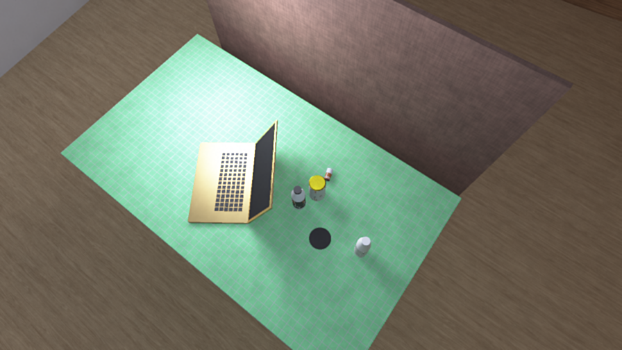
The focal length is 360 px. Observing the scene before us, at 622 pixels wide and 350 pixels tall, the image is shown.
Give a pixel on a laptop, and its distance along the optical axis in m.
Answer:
(234, 180), 1.491 m

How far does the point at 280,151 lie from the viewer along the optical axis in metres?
1.557

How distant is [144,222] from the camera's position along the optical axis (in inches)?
56.48

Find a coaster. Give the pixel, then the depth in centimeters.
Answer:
[320, 238], 139.8 centimeters

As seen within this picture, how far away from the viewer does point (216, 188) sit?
1478 millimetres

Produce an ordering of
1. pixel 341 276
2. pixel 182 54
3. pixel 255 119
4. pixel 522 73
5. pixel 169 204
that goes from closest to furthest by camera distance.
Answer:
pixel 522 73 → pixel 341 276 → pixel 169 204 → pixel 255 119 → pixel 182 54

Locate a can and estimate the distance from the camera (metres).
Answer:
(317, 187), 1.357 metres

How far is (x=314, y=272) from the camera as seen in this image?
1350 mm

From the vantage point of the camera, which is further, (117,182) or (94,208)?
(94,208)

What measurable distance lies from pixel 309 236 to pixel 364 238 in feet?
0.823

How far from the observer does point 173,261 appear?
2242 mm

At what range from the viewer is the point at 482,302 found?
2129 millimetres

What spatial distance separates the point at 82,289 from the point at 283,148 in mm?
1617

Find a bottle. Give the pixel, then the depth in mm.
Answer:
(298, 198), 1342 mm

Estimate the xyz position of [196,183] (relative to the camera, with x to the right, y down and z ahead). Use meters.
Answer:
(-0.474, 0.036, 1.487)

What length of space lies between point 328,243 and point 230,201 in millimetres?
428

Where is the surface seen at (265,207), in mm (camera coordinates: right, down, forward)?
(-161, 117, 1281)

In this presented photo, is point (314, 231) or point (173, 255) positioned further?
point (173, 255)

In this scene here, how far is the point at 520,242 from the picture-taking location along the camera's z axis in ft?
7.446

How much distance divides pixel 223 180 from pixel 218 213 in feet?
0.462

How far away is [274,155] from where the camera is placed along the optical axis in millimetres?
1325
